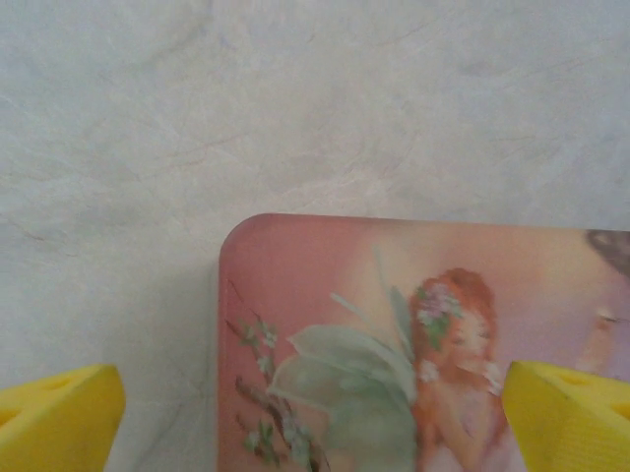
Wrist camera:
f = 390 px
From where the camera stands, is pixel (157, 403) or pixel (420, 80) closer? Use a full sentence.
Answer:
In the comparison between pixel (157, 403) and pixel (420, 80), the closer to the camera is pixel (157, 403).
Less than 5cm from the camera: is that where pixel (280, 387) is? Yes or no?
Answer:
no
Between pixel (110, 238) and pixel (306, 182), what's closest to the camera? Use a full sentence.
Answer:
In the comparison between pixel (110, 238) and pixel (306, 182), the closer to the camera is pixel (110, 238).
Estimate the true distance between pixel (280, 387) and pixel (157, 403). Use a full sentence.
Answer:
In the real scene, pixel (280, 387) and pixel (157, 403) are separated by 9.5cm, point to point.
Between pixel (81, 446) and pixel (70, 119), which is nearer the lens? Use a full sentence.
Answer:
Between pixel (70, 119) and pixel (81, 446), the one that comes first in depth is pixel (81, 446).
Please compute the straight-line distance between pixel (306, 182) and pixel (420, 80). Use a full sentence.
Answer:
Going straight from pixel (306, 182) to pixel (420, 80) covers 10.2cm.
Work out how far pixel (81, 446) is from pixel (70, 119). Use a full sentence.
Answer:
Pixel (81, 446) and pixel (70, 119) sit about 15.0cm from each other.
